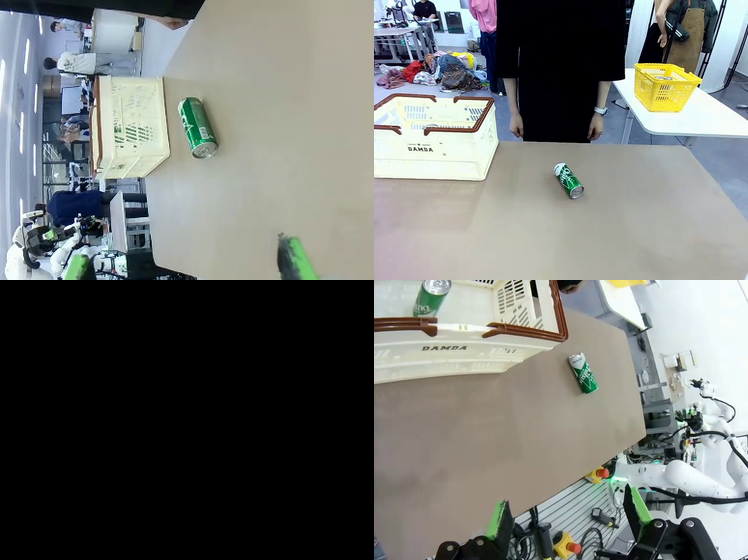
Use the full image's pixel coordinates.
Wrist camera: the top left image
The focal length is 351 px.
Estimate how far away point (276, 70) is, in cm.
49.8
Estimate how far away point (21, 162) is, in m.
4.935
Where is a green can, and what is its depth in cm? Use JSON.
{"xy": [197, 126], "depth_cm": 67.0}
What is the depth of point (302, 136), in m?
0.443
